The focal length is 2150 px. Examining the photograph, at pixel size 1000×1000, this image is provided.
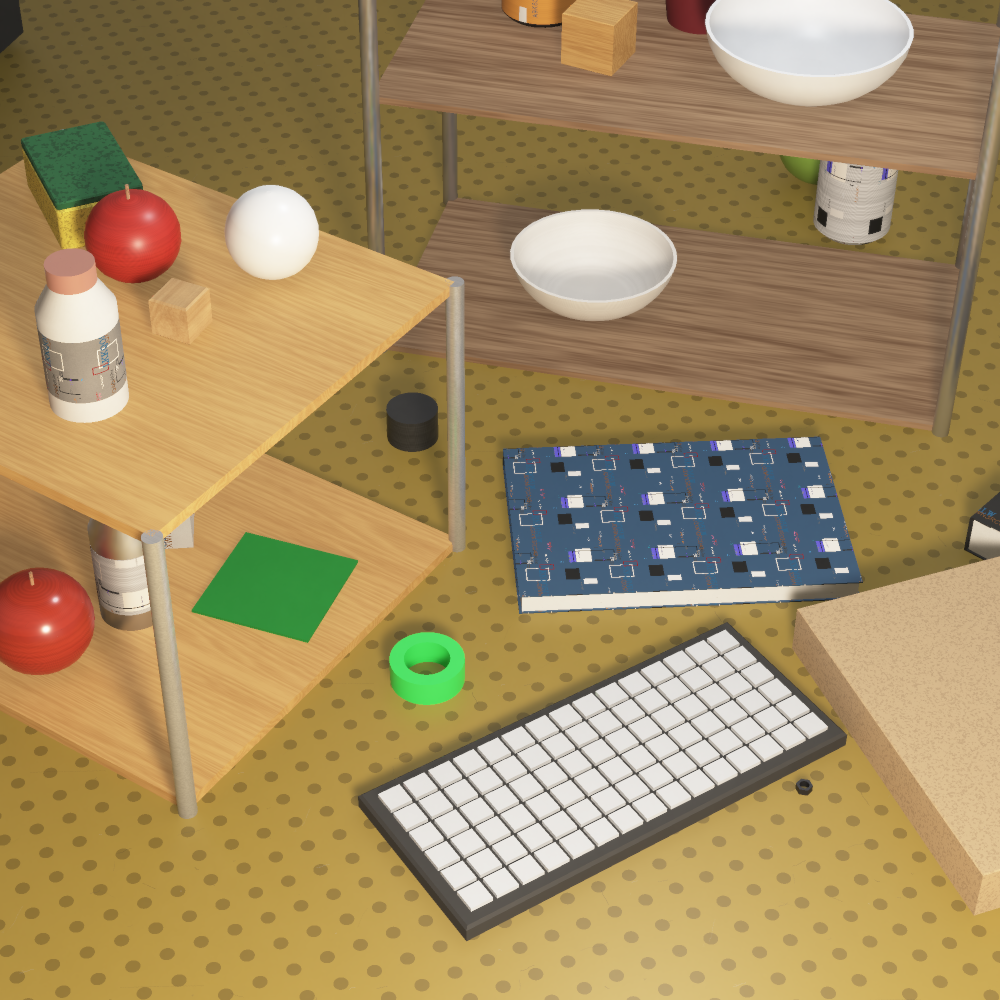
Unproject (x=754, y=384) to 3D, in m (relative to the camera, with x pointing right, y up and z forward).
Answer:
(0.206, 0.093, 1.738)

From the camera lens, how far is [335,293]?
4.689 ft

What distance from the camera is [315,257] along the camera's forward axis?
1462 mm

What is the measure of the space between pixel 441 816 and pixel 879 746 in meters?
0.29

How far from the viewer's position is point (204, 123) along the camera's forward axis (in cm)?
205.8

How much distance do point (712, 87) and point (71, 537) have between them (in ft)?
1.94

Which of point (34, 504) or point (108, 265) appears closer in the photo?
point (108, 265)

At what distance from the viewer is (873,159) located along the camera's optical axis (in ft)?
5.13

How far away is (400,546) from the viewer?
1.58 meters

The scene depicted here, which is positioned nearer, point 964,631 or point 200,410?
point 200,410

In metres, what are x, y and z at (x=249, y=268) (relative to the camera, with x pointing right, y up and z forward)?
(-0.165, 0.152, 1.415)

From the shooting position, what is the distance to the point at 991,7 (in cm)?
224.9

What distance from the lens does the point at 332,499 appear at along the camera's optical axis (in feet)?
5.32

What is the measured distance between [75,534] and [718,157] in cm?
75.6

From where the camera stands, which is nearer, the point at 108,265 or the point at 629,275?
the point at 108,265

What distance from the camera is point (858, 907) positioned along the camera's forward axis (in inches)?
52.61

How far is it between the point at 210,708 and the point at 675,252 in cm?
60.2
